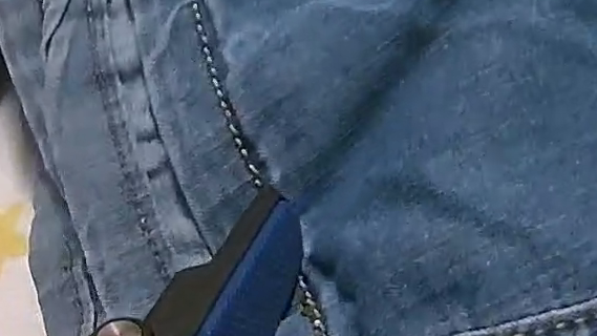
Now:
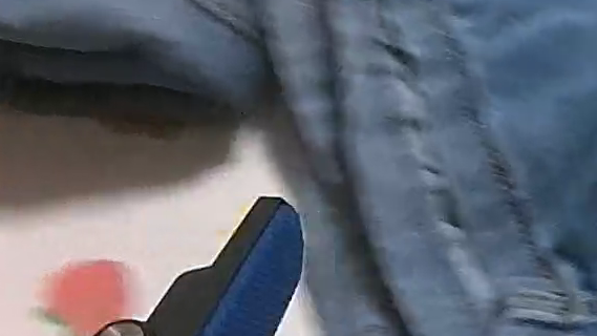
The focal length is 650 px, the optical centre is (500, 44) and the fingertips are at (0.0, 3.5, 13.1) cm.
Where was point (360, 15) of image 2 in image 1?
out of view
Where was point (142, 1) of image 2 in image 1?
out of view
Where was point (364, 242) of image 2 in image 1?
[77, 243]
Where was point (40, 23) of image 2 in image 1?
out of view
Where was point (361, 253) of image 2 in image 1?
[77, 258]
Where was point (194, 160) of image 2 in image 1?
out of view
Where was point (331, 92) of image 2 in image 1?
[38, 47]
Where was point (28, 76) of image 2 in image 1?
out of view
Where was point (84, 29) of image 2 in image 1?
out of view
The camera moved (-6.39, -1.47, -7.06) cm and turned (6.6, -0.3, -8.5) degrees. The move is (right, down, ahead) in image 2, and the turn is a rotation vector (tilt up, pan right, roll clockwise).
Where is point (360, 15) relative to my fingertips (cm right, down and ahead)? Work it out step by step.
Match in image 1: out of view, so can't triangulate
Depth ≈ 20.2 cm
Right of the camera = (x - centre x) · depth / focal length = (360 - 500) · 20.2 / 650 = -4.4 cm
Down from the camera = (y - centre y) · depth / focal length = (15 - 44) · 20.2 / 650 = -0.9 cm
Offset = (right, down, depth) - fingertips = (-4.4, -0.9, 20.2) - (0.0, 3.5, 13.1) = (-4.4, -4.4, 7.1) cm
Would the fingertips close on that exact spot? no
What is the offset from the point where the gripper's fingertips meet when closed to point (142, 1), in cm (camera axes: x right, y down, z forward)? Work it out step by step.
Match in image 1: out of view, so can't triangulate
Depth ≈ 18.2 cm
Right of the camera ≈ -11.3 cm
Down from the camera ≈ -1.4 cm
Offset = (right, down, depth) - fingertips = (-11.3, -1.4, 18.2) - (0.0, 3.5, 13.1) = (-11.3, -4.9, 5.1) cm
Would the fingertips close on that exact spot? no
